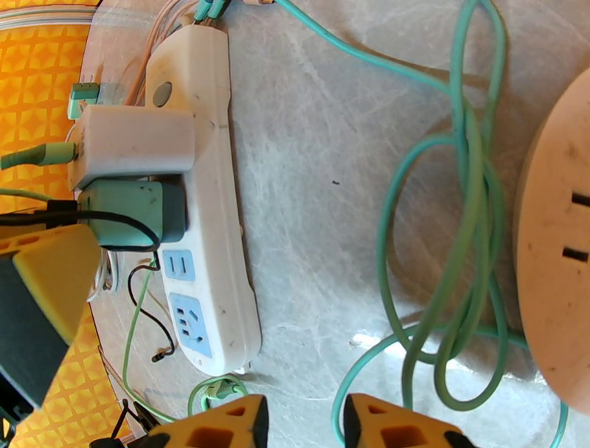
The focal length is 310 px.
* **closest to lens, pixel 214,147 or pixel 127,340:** pixel 214,147
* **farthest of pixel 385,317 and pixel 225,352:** pixel 225,352
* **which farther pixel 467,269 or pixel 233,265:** pixel 233,265
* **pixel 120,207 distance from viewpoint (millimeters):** 108
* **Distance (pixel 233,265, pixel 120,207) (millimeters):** 63
